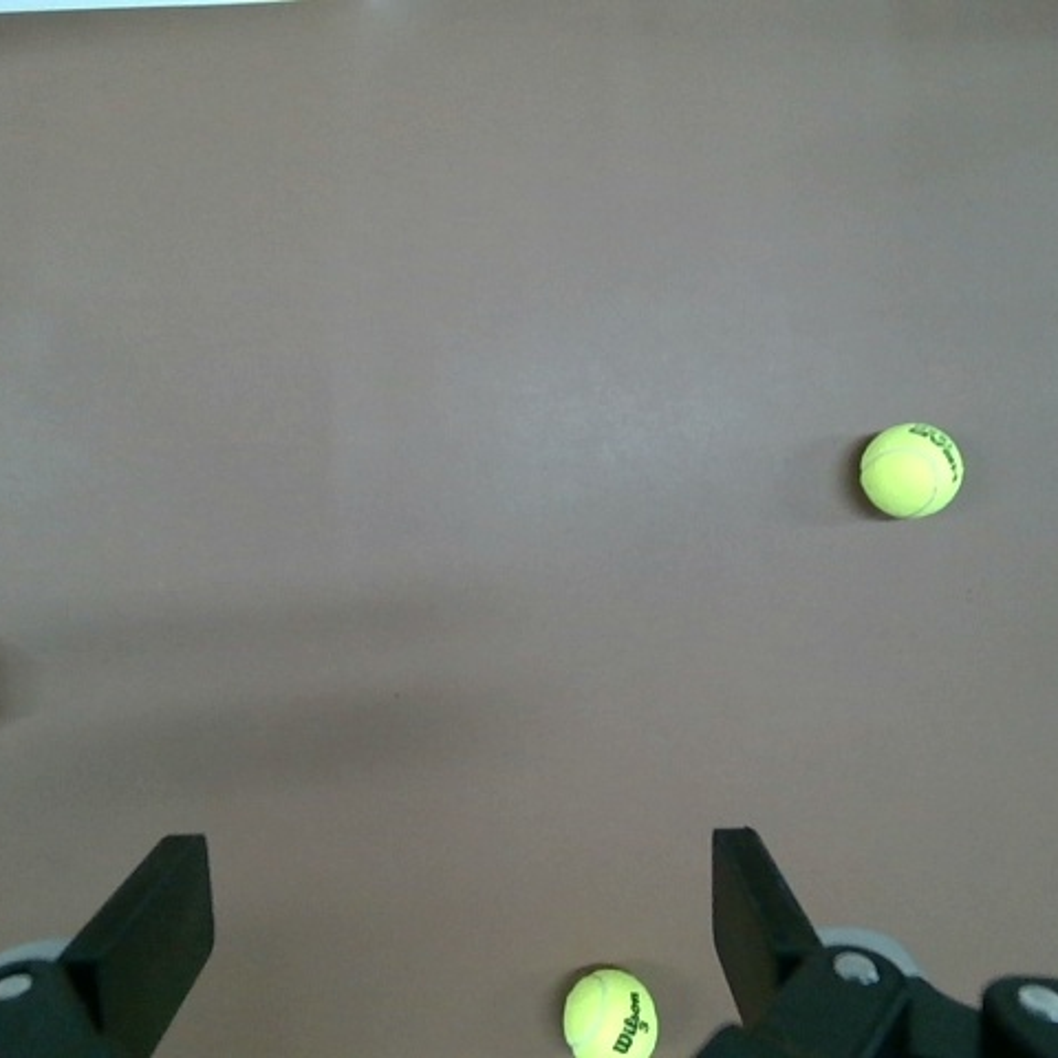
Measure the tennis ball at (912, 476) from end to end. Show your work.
True size ≈ 6.4 cm
Edge pixels: (912, 424), (912, 516)
Apparent size = 516 − 424 = 92 px
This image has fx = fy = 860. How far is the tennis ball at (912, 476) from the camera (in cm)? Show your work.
Distance from the camera = focal length × true size / apparent size = 860 × 6.4 / 92 = 59.8 cm
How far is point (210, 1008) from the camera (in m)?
0.636
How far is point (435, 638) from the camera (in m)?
0.625
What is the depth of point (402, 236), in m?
0.607
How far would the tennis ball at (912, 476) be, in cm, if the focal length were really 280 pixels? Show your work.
Distance from the camera = focal length × true size / apparent size = 280 × 6.4 / 92 = 19.5 cm
